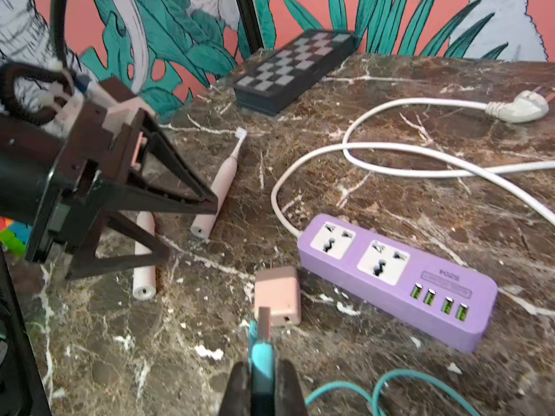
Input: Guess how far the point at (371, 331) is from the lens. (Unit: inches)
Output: 10.2 inches
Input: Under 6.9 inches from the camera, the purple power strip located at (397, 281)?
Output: Nope
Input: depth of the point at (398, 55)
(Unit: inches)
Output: 22.5 inches
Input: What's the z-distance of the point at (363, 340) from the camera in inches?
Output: 10.1 inches
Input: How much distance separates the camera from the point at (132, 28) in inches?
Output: 23.0 inches
